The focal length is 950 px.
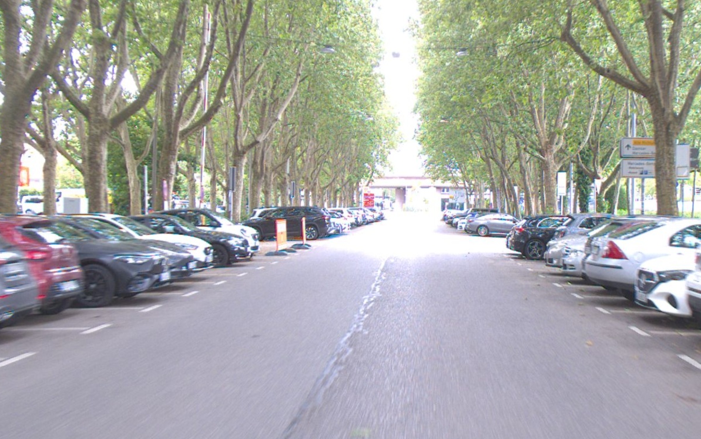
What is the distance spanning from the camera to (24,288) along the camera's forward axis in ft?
38.1

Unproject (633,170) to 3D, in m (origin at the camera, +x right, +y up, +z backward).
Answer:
(10.67, 1.76, -35.07)

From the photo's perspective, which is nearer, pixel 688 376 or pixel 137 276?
pixel 688 376

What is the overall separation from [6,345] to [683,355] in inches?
299

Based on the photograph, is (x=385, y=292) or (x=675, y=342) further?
(x=385, y=292)

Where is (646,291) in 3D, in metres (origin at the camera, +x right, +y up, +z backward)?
(4.26, -1.00, -13.35)

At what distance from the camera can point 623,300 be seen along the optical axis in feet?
53.9

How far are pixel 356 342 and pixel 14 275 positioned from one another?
4213 millimetres

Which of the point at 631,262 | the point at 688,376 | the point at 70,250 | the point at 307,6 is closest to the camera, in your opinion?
the point at 688,376

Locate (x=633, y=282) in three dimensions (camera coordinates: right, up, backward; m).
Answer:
(4.61, -0.98, -15.16)

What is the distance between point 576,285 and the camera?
1982 cm

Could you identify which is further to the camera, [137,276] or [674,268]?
[137,276]

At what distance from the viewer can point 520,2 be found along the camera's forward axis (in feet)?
96.2

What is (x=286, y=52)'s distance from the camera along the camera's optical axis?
50.4m

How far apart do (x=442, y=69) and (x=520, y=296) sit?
4849cm

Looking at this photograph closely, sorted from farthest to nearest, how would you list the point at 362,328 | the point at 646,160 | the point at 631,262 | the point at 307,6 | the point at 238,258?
the point at 307,6 → the point at 646,160 → the point at 238,258 → the point at 631,262 → the point at 362,328

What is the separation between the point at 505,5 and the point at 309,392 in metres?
27.1

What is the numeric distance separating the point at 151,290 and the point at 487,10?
20.6 metres

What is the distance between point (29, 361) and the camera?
9906mm

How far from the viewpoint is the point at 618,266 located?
49.7ft

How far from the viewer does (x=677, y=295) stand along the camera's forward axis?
1255 cm

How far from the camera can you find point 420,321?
12.8 m

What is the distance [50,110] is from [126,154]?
1454 cm
